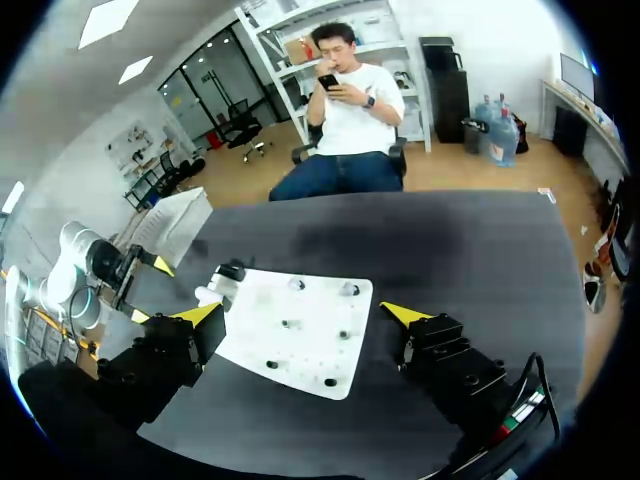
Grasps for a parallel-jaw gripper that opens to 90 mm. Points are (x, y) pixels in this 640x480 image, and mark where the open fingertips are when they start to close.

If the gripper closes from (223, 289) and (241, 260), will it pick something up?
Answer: Yes

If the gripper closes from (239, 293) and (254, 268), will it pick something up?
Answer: No

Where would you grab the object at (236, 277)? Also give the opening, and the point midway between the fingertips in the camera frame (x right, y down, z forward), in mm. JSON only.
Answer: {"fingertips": [[229, 284], [239, 264]], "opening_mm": 41, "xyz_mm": [-134, 75, 365]}

